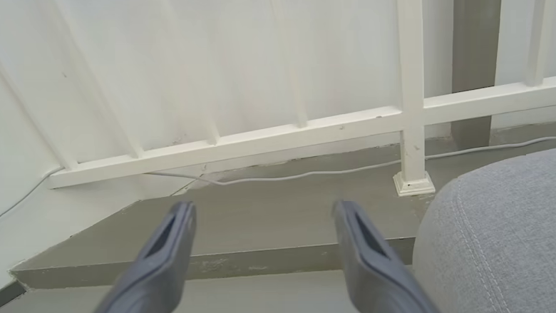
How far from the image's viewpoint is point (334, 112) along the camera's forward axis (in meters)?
0.93

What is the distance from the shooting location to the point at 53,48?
776 mm

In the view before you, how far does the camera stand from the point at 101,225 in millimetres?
918

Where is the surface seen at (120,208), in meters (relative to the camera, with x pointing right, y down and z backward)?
(-0.455, 0.151, -0.968)

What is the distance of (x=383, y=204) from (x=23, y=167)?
0.84 m

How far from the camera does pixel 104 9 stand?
833 mm

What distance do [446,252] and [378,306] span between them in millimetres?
283

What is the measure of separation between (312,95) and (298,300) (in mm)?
508

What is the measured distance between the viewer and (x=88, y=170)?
80.0 centimetres

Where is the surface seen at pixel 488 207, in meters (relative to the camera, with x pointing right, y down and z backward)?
(0.185, 0.045, -0.314)

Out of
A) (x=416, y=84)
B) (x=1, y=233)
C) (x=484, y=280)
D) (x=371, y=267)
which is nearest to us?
(x=371, y=267)

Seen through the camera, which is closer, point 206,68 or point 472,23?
point 472,23

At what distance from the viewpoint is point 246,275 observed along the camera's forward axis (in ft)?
2.40

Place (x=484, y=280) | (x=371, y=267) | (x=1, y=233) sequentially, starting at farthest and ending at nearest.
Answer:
(x=1, y=233), (x=484, y=280), (x=371, y=267)

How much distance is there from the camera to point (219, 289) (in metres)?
0.72

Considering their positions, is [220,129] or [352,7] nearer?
[352,7]

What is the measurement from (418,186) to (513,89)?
235 mm

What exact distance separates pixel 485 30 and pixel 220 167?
69.8 centimetres

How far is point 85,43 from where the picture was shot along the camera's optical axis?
2.165 ft

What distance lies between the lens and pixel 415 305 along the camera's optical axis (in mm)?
70

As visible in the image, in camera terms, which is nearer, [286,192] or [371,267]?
[371,267]

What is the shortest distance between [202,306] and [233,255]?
123 millimetres

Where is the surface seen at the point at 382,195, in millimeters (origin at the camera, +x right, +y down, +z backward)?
(220, 85, -750)
